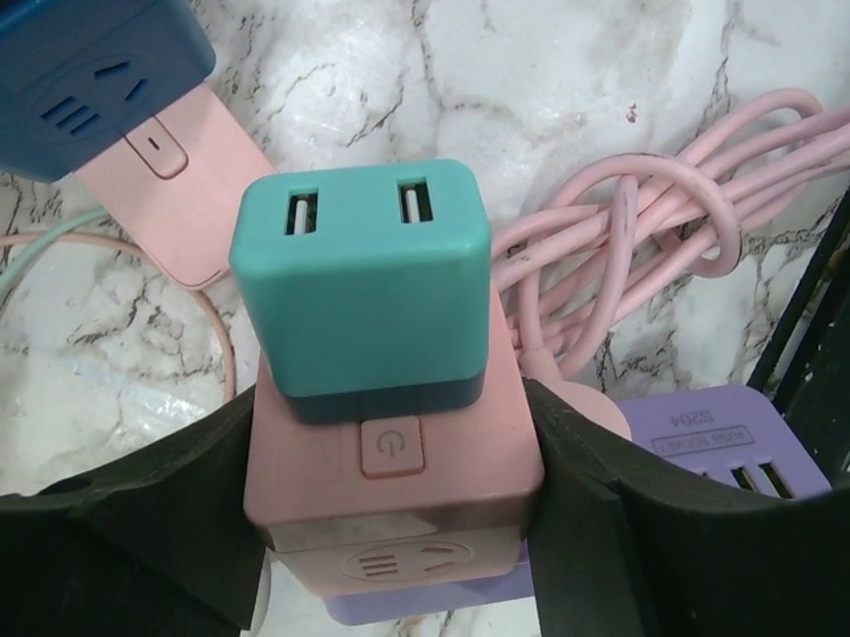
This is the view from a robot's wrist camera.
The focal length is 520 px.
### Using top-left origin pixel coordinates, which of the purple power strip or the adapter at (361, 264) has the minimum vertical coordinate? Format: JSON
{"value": "the adapter"}

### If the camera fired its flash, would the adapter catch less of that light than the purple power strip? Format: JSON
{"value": "no"}

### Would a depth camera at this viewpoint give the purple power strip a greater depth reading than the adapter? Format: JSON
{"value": "yes"}

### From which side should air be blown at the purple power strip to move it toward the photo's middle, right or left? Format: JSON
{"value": "right"}

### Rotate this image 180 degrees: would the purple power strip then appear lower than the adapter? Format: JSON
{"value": "no"}

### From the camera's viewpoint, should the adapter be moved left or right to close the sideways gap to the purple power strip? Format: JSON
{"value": "right"}

